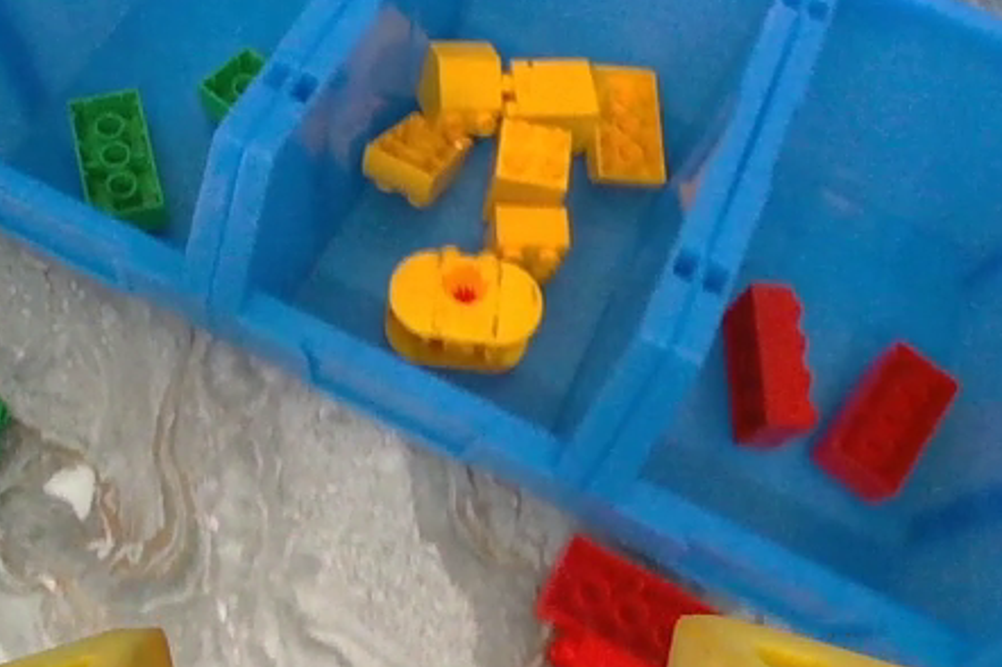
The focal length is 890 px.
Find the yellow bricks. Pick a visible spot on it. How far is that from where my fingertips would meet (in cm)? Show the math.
Where the fingertips would meet: pixel (423, 665), depth: about 9.3 cm
Yellow bricks: pixel (513, 159), depth: about 38.6 cm
Forward = object depth - fingertip depth = 38.6 - 9.3 = 29.3 cm
Right of the fingertips: about 4.3 cm
Down from the fingertips: about -10.9 cm
Total distance = sqrt(forward^2 + right^2 + down^2) = sqrt(29.3^2 + 4.3^2 + (-10.9)^2) = 31.6 cm
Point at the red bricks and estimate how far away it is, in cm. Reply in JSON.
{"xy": [615, 636], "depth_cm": 32.7}
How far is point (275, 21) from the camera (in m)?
0.45
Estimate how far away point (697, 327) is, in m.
0.28
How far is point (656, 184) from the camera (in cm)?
41.2
